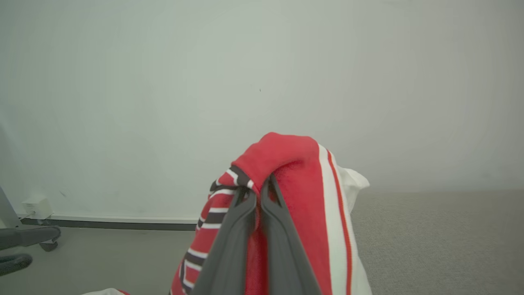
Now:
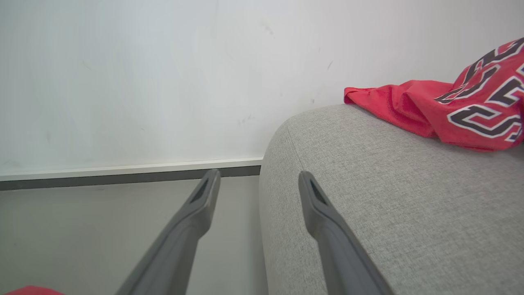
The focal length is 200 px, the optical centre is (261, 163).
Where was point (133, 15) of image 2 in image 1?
[194, 135]
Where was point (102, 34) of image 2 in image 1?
[174, 144]
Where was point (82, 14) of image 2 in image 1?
[165, 133]
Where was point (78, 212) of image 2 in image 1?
[131, 254]
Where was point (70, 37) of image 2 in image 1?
[155, 143]
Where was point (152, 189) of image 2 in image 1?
[185, 242]
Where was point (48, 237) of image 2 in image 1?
[109, 271]
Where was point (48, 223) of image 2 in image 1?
[110, 260]
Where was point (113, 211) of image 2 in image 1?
[155, 256]
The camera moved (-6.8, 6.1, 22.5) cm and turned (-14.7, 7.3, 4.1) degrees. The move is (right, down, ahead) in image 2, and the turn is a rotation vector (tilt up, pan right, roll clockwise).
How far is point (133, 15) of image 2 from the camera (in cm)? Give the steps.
Same point in image 1: (194, 135)
Lens distortion: too large to triangulate
Depth by eye ≈ 40.4 cm
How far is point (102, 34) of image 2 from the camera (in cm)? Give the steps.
Same point in image 1: (174, 144)
Lens distortion: too large to triangulate
Depth by eye ≈ 41.8 cm
